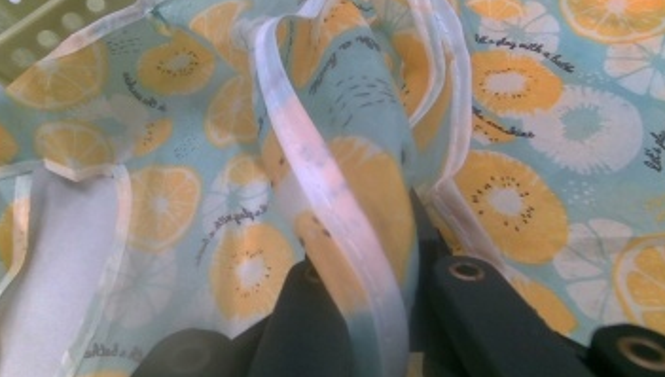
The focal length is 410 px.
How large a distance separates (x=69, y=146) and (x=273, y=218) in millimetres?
129

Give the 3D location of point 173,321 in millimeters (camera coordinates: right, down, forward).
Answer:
(-70, 58, 181)

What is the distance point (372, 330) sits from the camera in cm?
7.1

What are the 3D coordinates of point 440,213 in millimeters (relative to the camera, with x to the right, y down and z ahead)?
(42, 10, 162)

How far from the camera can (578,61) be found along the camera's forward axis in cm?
19.5

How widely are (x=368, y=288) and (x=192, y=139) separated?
0.605ft

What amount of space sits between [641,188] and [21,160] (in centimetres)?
30.3

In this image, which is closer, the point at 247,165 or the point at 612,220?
the point at 612,220

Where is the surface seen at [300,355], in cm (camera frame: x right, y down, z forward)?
(-0.4, 2.3, 5.7)

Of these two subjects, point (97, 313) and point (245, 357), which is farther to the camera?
point (97, 313)

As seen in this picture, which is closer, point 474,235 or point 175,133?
point 474,235

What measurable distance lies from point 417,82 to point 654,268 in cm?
11.2

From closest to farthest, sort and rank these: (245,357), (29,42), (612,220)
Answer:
(245,357)
(612,220)
(29,42)

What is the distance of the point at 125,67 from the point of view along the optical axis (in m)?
0.208

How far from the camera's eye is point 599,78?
188 millimetres

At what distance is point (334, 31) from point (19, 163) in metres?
0.206

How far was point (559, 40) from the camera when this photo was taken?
20.3 centimetres

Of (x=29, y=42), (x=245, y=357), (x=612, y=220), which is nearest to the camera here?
(x=245, y=357)

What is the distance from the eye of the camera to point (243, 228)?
0.192 m

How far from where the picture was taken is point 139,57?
0.207 m

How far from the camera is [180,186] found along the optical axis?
212mm

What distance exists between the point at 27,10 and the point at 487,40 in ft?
1.252

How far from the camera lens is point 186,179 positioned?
214 mm
